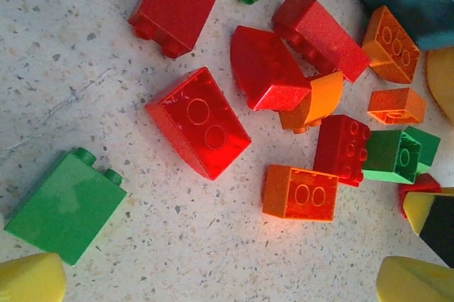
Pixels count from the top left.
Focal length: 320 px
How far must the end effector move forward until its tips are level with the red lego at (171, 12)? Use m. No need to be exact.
roughly 0.10 meters
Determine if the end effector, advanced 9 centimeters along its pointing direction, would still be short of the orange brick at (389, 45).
yes
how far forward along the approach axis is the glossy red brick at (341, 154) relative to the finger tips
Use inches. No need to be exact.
roughly 5 inches
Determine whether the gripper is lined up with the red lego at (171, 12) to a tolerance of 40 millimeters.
no
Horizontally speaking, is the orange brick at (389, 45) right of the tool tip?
yes
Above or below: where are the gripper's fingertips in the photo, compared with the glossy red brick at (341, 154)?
below
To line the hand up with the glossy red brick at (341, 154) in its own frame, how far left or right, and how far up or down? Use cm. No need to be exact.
right: 8 centimeters and down: 3 centimeters
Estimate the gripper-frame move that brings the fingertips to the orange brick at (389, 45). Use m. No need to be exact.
right: 0.13 meters, up: 0.04 meters and forward: 0.20 meters
